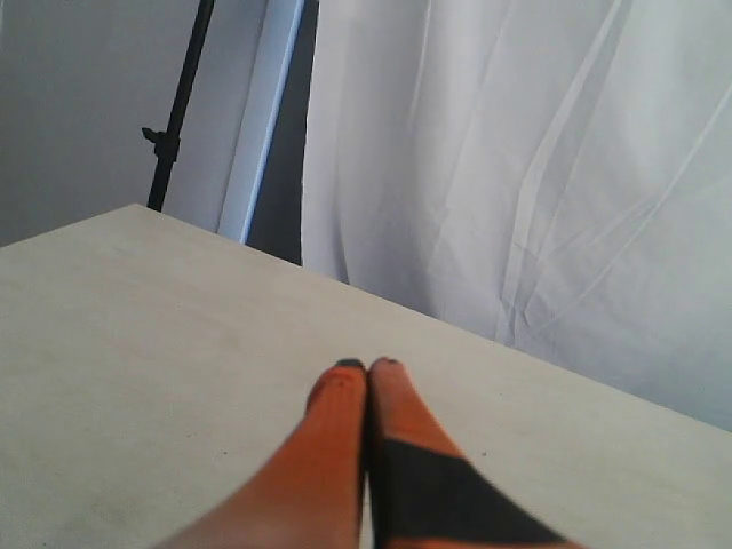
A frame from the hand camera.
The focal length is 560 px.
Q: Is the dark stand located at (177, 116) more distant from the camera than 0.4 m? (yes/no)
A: yes
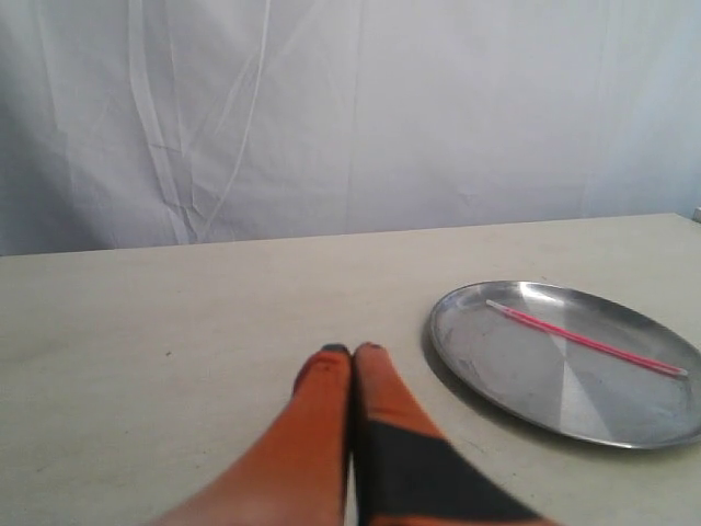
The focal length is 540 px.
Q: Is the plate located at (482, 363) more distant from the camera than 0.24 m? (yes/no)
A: yes
